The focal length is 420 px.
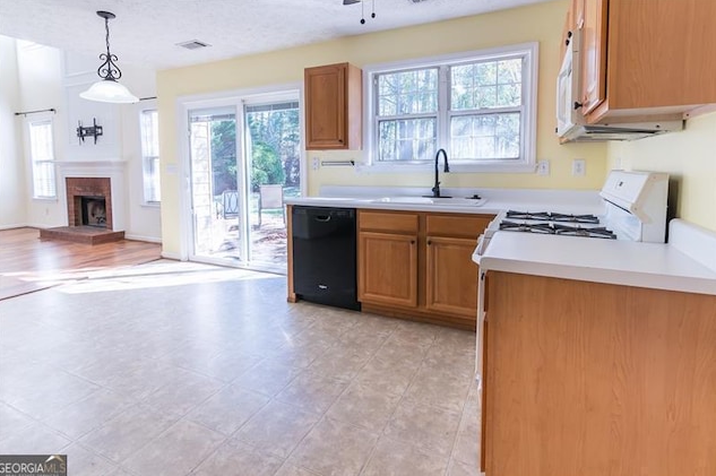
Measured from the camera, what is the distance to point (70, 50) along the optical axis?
4.45m

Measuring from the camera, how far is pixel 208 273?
189 inches

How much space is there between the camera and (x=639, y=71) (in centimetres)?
122

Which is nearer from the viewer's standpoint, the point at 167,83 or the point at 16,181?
the point at 167,83

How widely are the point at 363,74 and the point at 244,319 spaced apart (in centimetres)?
243

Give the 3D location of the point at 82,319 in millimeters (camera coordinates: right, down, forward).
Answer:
(-2197, 649, 3338)

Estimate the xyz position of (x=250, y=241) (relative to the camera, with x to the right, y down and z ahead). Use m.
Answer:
(-1.28, 0.04, 4.98)

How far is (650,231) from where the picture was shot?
1.65 metres

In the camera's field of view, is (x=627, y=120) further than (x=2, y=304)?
No

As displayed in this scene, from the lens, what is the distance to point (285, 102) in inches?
177

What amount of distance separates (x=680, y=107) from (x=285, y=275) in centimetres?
391

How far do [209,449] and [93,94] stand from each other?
10.3 ft

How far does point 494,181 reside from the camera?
346cm

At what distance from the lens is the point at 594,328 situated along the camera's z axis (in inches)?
50.2

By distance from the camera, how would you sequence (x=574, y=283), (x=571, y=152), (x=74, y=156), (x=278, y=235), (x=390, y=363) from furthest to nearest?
(x=74, y=156) > (x=278, y=235) > (x=571, y=152) > (x=390, y=363) > (x=574, y=283)

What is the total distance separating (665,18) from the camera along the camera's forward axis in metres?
1.18

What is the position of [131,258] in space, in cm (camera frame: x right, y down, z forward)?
(-301, 27, 557)

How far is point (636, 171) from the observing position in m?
2.01

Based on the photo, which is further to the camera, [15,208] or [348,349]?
[15,208]

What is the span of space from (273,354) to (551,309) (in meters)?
1.88

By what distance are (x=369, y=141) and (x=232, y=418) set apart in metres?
2.70

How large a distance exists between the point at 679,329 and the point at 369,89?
3.25m

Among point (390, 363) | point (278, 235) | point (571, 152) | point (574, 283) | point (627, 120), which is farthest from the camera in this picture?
point (278, 235)
